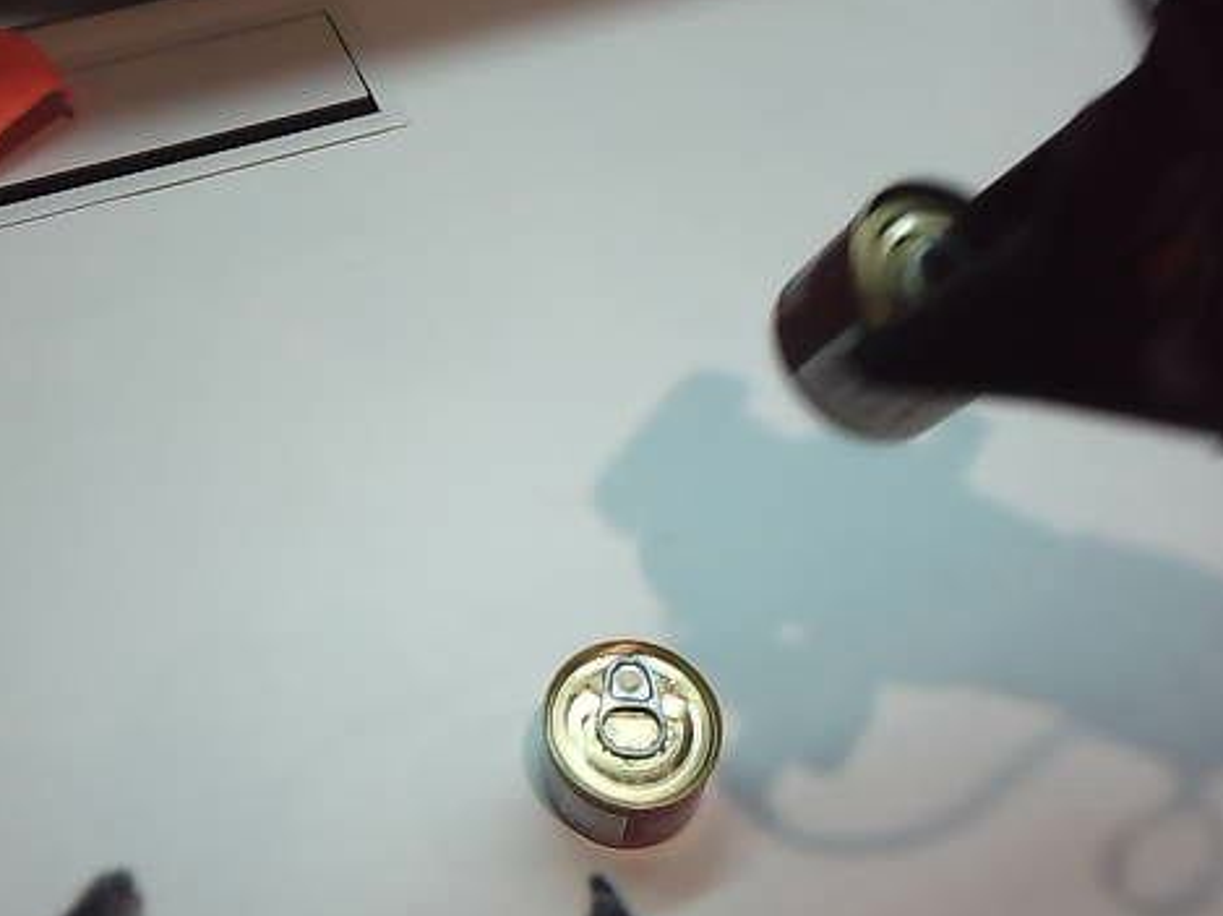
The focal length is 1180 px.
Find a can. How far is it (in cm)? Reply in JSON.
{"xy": [632, 716], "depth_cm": 35.9}
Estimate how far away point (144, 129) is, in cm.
59.8
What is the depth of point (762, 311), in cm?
51.1
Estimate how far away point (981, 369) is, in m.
0.252
